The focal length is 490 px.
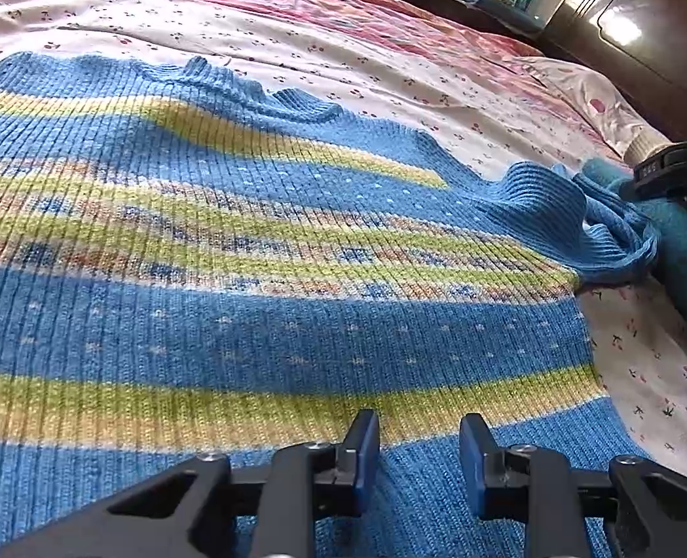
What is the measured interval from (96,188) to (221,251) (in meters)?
0.06

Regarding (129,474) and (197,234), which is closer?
(129,474)

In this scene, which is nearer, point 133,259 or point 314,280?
point 133,259

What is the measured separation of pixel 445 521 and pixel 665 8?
5.375 feet

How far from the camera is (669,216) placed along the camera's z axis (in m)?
0.39

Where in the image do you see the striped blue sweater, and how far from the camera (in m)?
[206,275], 0.178 m

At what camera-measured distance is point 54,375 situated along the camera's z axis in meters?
0.12

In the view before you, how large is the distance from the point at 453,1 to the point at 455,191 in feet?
5.12

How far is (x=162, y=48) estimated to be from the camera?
0.36m

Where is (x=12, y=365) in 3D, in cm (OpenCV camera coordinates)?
(-10.0, 2.3, 12.0)

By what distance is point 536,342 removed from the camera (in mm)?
228

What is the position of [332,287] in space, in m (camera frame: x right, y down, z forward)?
(-0.005, 0.003, 0.198)

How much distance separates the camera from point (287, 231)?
0.702 feet

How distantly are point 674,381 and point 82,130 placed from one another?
395mm

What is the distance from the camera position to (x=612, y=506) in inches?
3.18

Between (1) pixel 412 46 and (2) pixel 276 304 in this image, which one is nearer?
(2) pixel 276 304

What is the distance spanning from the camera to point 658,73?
111.6cm

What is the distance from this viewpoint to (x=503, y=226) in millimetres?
293
